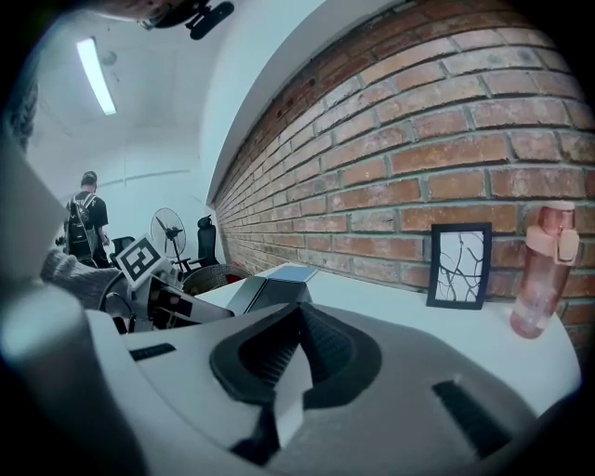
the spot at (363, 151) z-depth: 10.9 inches.
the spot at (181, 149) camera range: 77.8 inches.
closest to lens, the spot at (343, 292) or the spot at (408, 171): The spot at (408, 171).
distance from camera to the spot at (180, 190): 79.2 inches.
